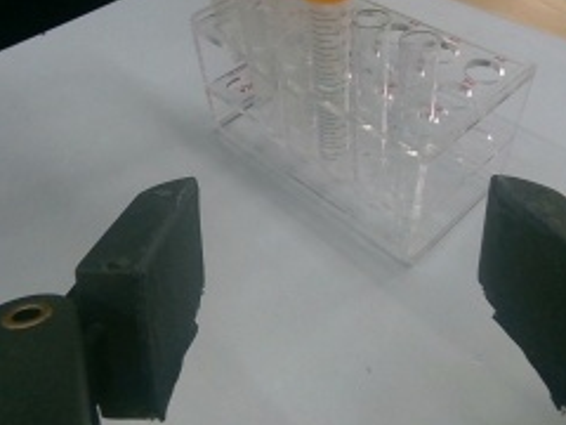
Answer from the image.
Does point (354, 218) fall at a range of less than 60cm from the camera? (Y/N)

Y

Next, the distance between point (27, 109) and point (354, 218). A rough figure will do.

roughly 24cm

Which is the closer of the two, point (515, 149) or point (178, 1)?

Going with point (515, 149).

